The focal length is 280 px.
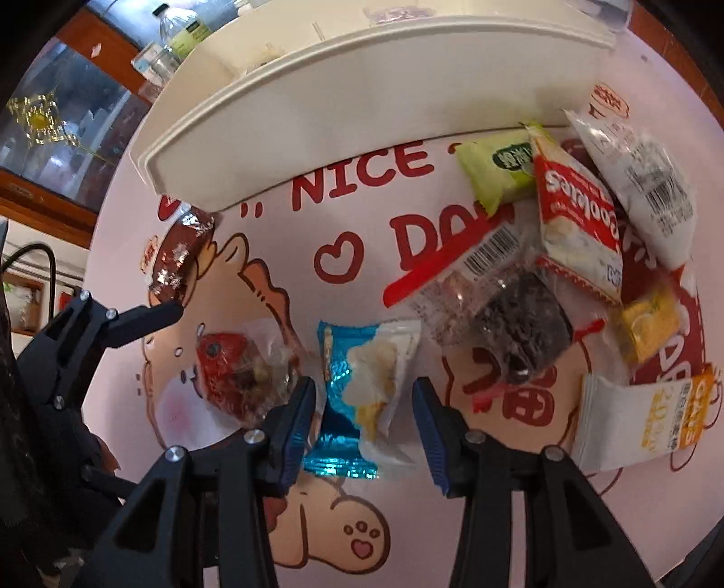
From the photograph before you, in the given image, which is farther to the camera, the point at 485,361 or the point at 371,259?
the point at 371,259

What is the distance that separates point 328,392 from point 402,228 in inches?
3.60

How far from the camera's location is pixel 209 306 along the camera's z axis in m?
0.173

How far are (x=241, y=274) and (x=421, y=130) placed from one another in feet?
0.475

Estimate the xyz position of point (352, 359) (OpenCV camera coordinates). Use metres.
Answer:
(-0.004, 0.020, 0.113)

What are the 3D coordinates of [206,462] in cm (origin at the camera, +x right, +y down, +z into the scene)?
(-4.8, 4.6, 6.6)

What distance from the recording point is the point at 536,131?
0.112 m

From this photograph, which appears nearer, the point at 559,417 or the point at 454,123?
the point at 559,417

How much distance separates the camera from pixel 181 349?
0.176m

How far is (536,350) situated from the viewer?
97 mm

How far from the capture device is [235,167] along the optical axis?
0.457 ft

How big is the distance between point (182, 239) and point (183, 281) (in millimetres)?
33

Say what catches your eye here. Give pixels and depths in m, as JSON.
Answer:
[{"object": "blue-wrapped snack", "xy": [362, 403], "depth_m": 0.104}]

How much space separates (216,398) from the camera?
12.4 cm

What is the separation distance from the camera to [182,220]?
178 millimetres

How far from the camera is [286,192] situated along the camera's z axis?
17.0 centimetres

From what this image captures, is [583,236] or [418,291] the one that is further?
[418,291]

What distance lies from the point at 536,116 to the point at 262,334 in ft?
0.722
